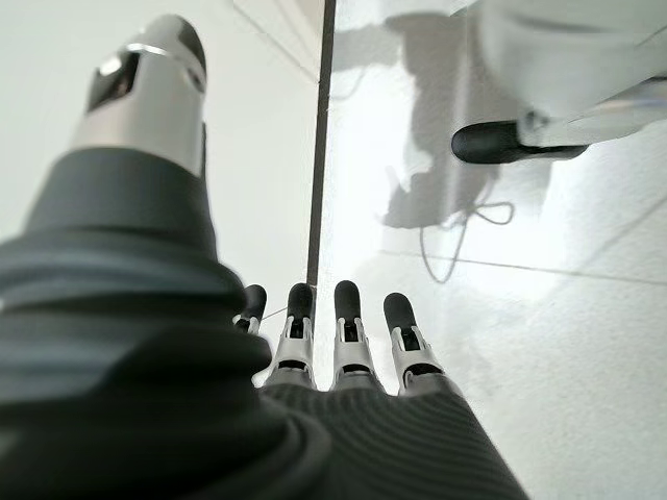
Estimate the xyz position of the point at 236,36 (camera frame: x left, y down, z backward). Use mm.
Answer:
(90, -231, -400)

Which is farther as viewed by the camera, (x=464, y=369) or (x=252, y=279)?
(x=464, y=369)

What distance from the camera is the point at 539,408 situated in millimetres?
559

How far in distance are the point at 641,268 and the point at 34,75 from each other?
2.437 ft

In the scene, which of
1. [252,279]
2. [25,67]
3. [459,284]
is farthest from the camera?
[459,284]

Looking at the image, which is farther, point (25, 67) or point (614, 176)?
point (614, 176)

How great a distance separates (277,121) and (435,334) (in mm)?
469

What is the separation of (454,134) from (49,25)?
1.846 feet

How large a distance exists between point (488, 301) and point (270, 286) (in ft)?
1.244

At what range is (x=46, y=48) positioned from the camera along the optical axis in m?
0.234

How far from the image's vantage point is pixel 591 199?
521 millimetres

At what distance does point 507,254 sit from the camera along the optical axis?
1.860 ft

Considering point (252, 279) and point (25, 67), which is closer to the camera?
point (25, 67)

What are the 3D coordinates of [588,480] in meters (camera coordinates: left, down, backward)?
(-0.439, 0.398, -0.534)

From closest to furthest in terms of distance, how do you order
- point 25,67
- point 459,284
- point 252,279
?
point 25,67, point 252,279, point 459,284

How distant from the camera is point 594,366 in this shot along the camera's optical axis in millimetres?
525

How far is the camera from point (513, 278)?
56.5cm

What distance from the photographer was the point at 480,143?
21.86 inches

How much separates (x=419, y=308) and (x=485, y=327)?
0.109 meters

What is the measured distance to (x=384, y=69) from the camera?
64.1cm

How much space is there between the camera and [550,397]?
55.1cm

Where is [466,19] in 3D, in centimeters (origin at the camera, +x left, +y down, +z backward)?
(-27.1, -36.9, -59.1)

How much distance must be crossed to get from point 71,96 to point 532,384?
72.1 cm
